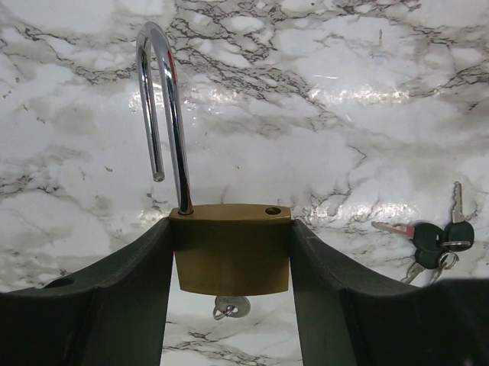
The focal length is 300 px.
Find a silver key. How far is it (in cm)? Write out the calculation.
Location: (457, 213)
Opposite edges: (458, 182), (458, 222)
Span in pixels = 222 - 182 = 40 px
Actual span ≈ 3.1 cm
Depth = focal length · actual span / span in pixels = 300 · 3.1 / 40 = 23.2 cm
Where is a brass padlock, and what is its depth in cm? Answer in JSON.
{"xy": [231, 251], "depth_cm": 14.0}
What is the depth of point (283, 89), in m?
0.203
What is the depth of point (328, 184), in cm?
22.0
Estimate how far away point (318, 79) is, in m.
0.203
